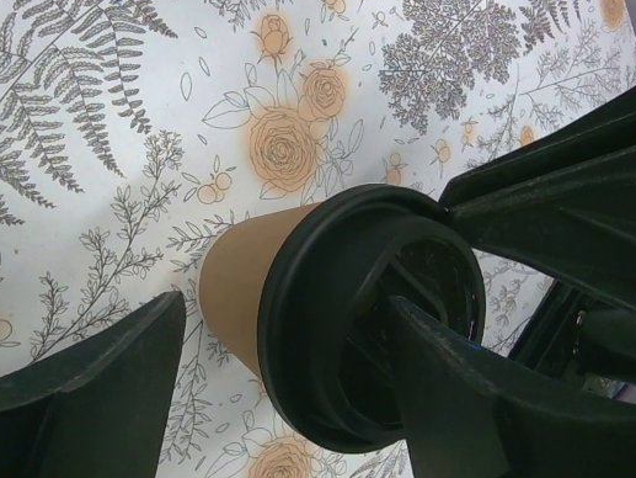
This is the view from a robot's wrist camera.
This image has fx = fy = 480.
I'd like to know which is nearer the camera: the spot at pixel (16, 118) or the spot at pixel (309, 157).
The spot at pixel (16, 118).
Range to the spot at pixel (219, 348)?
Roughly 231 mm from the viewpoint.
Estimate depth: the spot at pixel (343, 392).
It's roughly 137 mm from the lens.
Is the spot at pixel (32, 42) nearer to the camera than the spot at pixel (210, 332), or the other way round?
The spot at pixel (32, 42) is nearer the lens.
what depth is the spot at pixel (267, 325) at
The spot at pixel (267, 325) sits about 135 mm away.
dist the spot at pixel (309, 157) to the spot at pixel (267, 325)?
About 140 mm apart.
